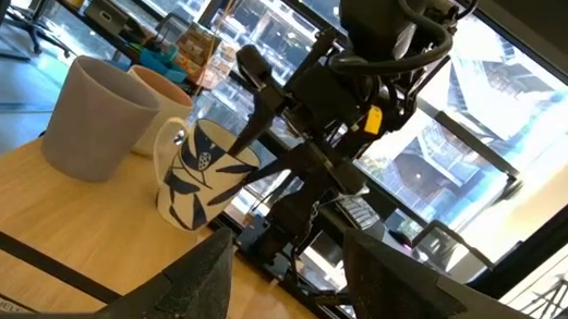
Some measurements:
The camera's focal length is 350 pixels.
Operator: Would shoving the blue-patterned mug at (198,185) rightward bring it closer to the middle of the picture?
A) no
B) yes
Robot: B) yes
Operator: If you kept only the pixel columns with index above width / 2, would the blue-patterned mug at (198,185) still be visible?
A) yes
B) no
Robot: B) no
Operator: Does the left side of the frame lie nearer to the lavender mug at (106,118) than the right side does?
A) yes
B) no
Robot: A) yes
